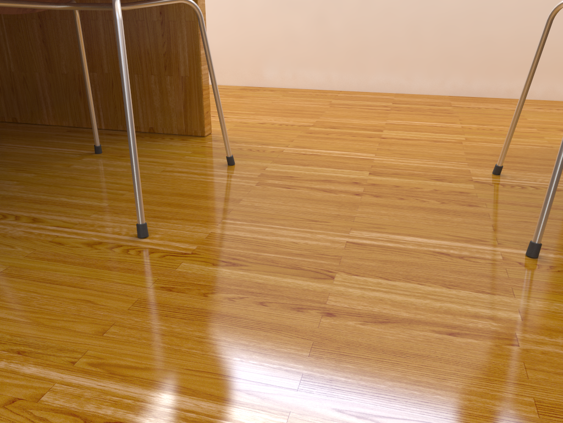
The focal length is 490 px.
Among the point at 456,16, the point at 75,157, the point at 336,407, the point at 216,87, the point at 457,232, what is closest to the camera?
the point at 336,407

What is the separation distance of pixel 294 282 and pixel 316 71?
5.55 feet

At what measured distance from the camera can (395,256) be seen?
740 millimetres

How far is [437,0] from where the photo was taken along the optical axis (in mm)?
1963

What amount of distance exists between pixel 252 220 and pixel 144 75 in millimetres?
740

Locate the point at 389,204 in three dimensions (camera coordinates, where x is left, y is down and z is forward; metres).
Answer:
(-0.21, -0.01, 0.94)

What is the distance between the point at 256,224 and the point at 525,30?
1648 millimetres

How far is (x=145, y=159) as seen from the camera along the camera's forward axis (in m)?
1.20

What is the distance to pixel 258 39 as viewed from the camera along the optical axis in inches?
86.9

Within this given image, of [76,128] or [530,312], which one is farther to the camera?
[76,128]

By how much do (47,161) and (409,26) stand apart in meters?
1.53

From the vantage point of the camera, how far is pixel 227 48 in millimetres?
2260

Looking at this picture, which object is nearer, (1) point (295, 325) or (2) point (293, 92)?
(1) point (295, 325)

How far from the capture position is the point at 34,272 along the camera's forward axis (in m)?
0.69

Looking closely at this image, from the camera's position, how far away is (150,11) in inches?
51.5

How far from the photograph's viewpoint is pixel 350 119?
163 centimetres

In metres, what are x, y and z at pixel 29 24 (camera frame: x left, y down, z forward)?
(0.73, -0.54, 1.42)

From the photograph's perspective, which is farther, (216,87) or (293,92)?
(293,92)

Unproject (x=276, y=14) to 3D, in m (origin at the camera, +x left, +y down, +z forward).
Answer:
(0.02, -0.87, 2.15)

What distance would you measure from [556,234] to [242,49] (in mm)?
1750

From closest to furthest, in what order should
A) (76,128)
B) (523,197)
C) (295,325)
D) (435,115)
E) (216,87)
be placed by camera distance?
(295,325)
(523,197)
(216,87)
(76,128)
(435,115)

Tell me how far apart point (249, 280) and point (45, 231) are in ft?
1.26

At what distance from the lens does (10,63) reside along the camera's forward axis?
1484 mm
